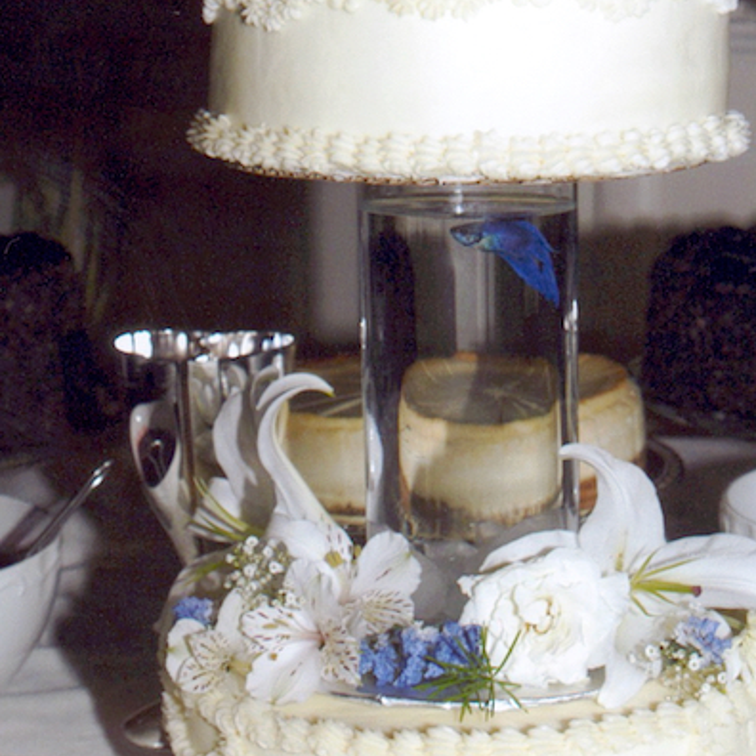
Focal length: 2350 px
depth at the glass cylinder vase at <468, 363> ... 115.0 centimeters.
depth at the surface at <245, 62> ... 111.6 centimeters.
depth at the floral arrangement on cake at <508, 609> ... 103.5 centimeters.
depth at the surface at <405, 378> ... 115.9 centimeters.
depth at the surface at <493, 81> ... 105.5 centimeters.
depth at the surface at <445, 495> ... 115.9 centimeters.
